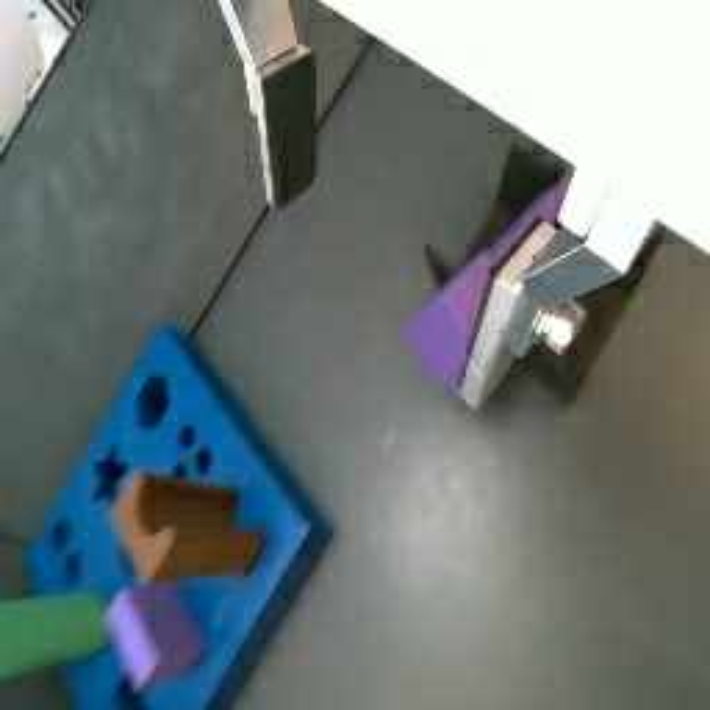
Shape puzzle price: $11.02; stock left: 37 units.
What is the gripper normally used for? It is used to grasp, hold and move objects.
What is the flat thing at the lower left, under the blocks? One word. Board
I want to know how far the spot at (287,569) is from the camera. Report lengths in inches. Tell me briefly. The depth is 13.1 in.
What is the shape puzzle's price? $11.02
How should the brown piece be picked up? Grip it gently across its sides and lift it straight up.
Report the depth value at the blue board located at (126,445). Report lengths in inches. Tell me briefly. 16.4 in.
